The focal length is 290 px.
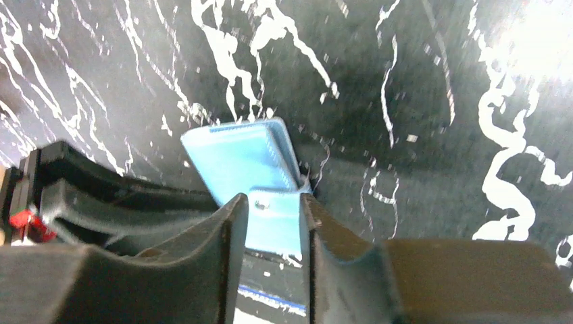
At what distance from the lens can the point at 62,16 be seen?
19.6 cm

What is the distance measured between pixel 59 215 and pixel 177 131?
0.10 meters

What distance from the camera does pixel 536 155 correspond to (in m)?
0.13

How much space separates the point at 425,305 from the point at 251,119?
0.531 ft

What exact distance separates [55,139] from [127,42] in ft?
0.61

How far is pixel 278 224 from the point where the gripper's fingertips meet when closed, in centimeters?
5.4

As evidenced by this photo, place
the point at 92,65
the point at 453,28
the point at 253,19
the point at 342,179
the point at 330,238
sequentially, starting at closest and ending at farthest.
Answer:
the point at 330,238 < the point at 453,28 < the point at 253,19 < the point at 342,179 < the point at 92,65

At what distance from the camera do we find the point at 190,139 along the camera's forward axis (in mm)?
188

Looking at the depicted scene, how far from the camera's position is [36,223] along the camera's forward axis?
0.437 ft

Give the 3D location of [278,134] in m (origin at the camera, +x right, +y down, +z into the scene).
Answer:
(-0.005, -0.017, 0.168)

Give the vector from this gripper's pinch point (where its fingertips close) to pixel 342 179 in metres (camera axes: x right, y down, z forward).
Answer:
(0.042, -0.009, 0.031)

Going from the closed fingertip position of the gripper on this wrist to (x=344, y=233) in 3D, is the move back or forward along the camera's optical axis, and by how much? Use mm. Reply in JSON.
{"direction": "back", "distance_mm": 57}

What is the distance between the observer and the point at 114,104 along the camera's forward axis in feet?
0.75

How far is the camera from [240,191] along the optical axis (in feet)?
0.64

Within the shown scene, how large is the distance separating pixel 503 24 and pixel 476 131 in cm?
4.5

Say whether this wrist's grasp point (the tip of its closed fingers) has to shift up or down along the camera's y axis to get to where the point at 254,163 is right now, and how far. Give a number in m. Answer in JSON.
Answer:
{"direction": "up", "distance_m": 0.019}

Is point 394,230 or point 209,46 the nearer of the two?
point 209,46

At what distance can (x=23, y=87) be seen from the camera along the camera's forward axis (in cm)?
26.9

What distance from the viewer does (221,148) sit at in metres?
0.18

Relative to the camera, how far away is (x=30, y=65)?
244 millimetres

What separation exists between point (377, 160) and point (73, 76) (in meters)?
0.24

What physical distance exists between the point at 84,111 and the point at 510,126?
0.30 metres

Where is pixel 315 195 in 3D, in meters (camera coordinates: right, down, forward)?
(0.019, 0.020, 0.197)

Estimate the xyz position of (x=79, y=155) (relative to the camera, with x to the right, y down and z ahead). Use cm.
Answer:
(-12.7, -0.6, 17.7)

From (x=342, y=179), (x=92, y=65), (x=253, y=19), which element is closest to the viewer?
(x=253, y=19)

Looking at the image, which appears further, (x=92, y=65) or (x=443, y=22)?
(x=92, y=65)
